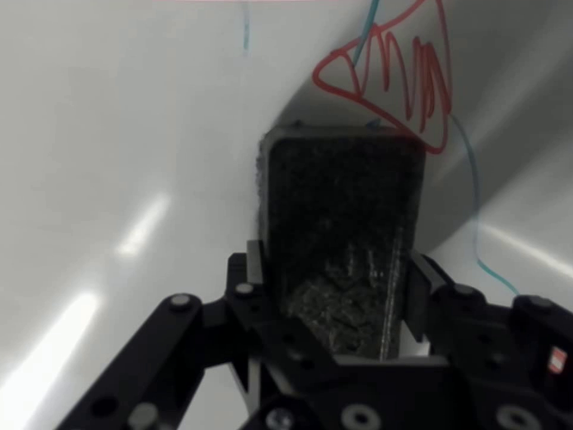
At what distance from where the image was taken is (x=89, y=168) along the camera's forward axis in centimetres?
15.6

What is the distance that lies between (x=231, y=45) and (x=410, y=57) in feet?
0.218

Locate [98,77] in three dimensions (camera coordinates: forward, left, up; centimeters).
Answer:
(14.7, 7.1, 5.2)

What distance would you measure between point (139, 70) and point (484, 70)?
130 mm

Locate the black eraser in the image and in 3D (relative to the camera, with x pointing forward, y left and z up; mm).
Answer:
[342, 196], at (134, -18, 6)

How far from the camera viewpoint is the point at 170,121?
0.155m

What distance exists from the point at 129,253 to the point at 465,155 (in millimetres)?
143

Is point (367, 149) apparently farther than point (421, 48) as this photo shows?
No

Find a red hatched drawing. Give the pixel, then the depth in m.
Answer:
(409,95), 0.161 m

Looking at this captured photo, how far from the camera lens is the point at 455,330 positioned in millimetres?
105

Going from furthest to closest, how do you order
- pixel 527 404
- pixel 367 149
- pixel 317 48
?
pixel 317 48, pixel 367 149, pixel 527 404

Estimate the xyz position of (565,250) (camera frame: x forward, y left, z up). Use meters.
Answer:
(0.187, -0.118, -0.015)

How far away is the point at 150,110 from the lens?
0.503 feet

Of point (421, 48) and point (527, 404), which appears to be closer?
point (527, 404)

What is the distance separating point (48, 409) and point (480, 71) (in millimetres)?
238

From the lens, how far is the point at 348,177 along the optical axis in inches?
5.20

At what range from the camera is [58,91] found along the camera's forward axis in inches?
5.78

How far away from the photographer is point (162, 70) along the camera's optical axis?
15.0 cm

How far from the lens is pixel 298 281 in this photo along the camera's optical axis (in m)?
0.140
